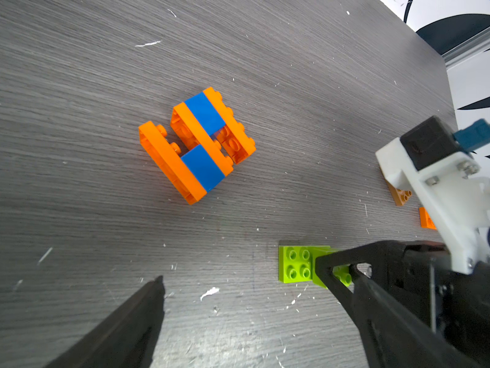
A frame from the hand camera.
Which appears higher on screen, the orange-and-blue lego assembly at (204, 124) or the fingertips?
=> The orange-and-blue lego assembly at (204, 124).
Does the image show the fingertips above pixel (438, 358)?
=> Yes.
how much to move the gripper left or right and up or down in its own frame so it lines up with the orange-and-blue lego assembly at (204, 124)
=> 40 mm left, 49 mm up.
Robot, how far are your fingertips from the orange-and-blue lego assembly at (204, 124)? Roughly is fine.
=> About 122 mm.
